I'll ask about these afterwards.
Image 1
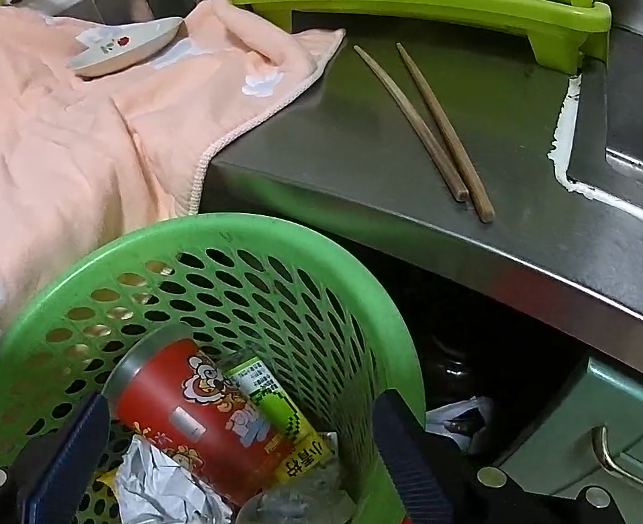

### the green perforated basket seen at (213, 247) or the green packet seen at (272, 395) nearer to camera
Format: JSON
{"answer": "green perforated basket"}

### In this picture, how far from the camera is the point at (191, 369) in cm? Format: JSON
{"answer_cm": 24.2}

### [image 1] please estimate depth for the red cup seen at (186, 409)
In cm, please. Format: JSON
{"answer_cm": 22.8}

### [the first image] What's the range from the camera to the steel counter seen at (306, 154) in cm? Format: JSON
{"answer_cm": 24.3}

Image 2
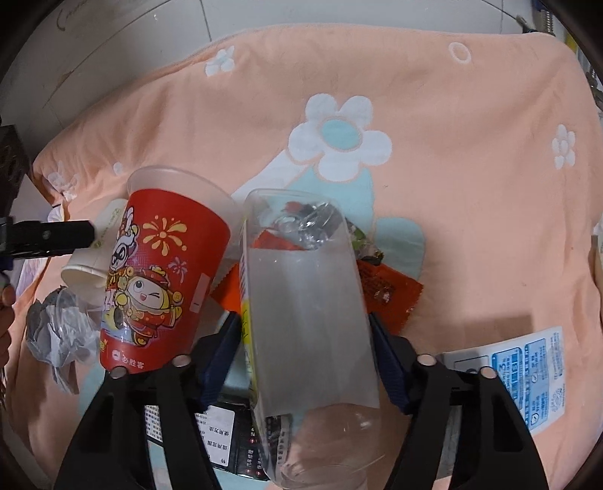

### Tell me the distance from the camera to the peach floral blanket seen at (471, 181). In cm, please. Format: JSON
{"answer_cm": 16.5}

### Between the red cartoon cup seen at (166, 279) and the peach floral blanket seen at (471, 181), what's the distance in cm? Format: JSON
{"answer_cm": 24.9}

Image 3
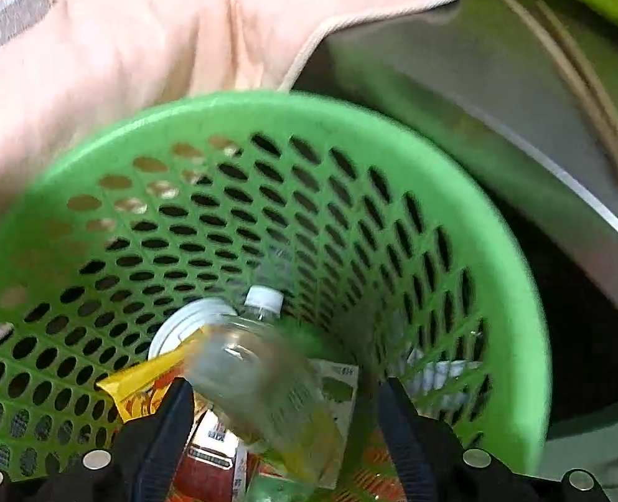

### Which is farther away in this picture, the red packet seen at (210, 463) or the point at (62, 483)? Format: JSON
{"answer": "red packet seen at (210, 463)"}

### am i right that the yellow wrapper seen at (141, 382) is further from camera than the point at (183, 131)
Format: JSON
{"answer": true}

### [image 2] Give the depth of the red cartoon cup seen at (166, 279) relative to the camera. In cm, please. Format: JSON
{"answer_cm": 10.2}

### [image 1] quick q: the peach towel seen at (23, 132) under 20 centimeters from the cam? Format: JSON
{"answer": false}

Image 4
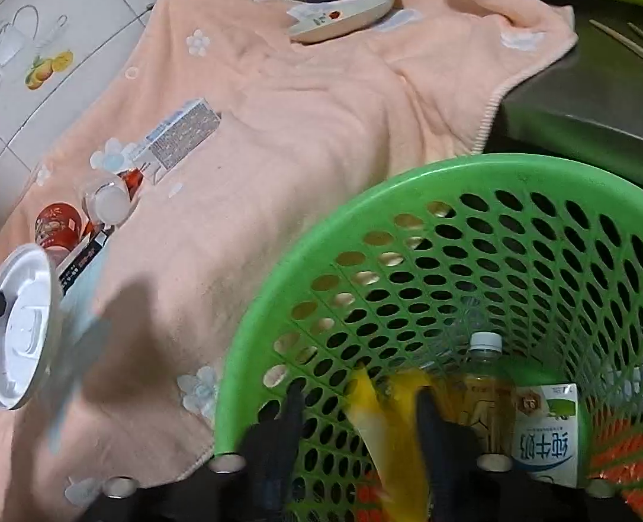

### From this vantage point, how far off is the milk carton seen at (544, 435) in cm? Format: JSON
{"answer_cm": 24.7}

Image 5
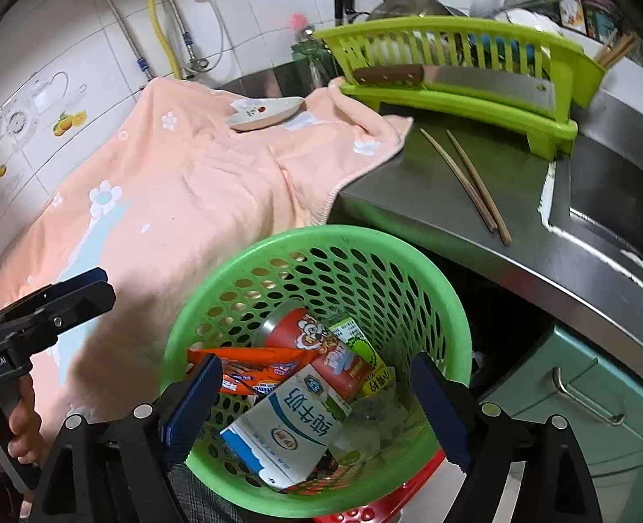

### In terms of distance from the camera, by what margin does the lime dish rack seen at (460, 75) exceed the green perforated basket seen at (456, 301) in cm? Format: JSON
{"answer_cm": 5.9}

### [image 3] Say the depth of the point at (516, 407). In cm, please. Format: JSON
{"answer_cm": 10.8}

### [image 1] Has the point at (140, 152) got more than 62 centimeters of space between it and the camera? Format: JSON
{"answer": false}

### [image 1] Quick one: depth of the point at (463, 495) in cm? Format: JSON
{"answer_cm": 7.2}

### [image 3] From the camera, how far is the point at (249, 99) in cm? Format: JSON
{"answer_cm": 19.5}

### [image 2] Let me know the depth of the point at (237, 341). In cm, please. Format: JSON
{"answer_cm": 10.2}

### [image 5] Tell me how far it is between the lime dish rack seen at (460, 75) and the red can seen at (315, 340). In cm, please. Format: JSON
{"answer_cm": 36.8}

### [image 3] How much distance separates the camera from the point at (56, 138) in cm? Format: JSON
{"answer_cm": 17.4}

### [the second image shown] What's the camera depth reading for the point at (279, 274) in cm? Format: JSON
{"answer_cm": 10.6}

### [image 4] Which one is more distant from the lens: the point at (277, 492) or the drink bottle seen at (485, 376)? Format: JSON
{"answer": "drink bottle seen at (485, 376)"}

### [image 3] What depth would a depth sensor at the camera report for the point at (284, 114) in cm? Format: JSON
{"answer_cm": 19.4}

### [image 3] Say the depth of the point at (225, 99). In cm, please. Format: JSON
{"answer_cm": 19.6}

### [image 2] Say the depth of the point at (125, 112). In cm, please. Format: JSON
{"answer_cm": 17.9}

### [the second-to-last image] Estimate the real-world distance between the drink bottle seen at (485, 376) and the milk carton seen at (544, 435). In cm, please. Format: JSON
{"answer_cm": 8.2}

